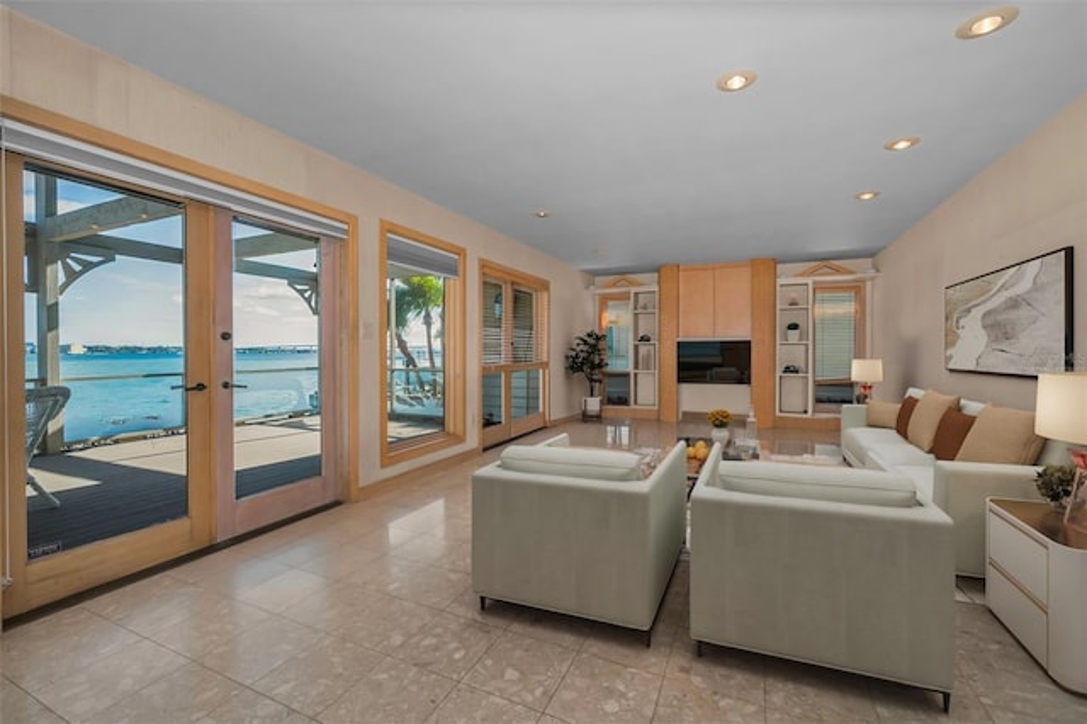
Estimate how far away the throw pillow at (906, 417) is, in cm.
419.1
